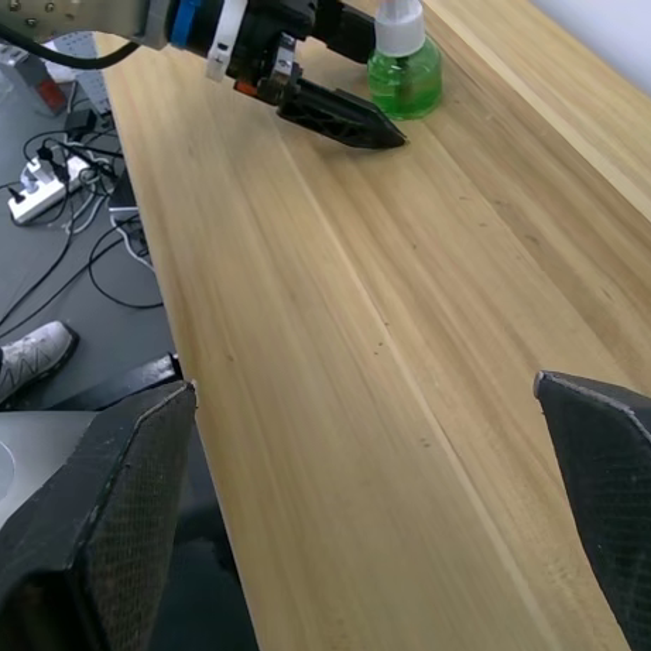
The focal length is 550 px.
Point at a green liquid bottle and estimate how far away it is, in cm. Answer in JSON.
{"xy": [404, 64], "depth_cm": 32.0}
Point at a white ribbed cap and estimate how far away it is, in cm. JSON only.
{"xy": [398, 21], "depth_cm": 30.7}
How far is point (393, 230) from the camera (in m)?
0.29
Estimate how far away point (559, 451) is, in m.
0.10
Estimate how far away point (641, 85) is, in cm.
33.2
